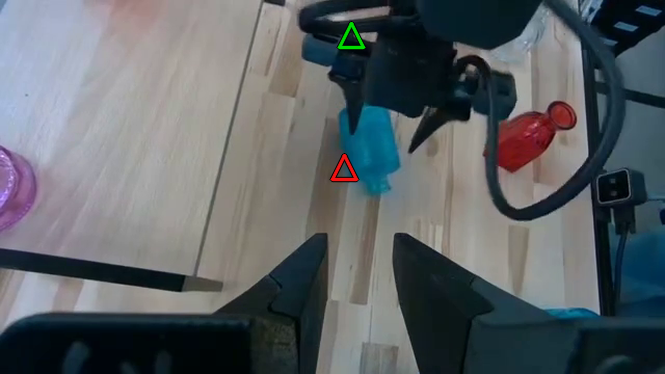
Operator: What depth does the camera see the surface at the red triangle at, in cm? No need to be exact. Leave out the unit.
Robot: 44
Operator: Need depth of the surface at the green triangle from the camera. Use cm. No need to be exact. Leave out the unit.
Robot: 29
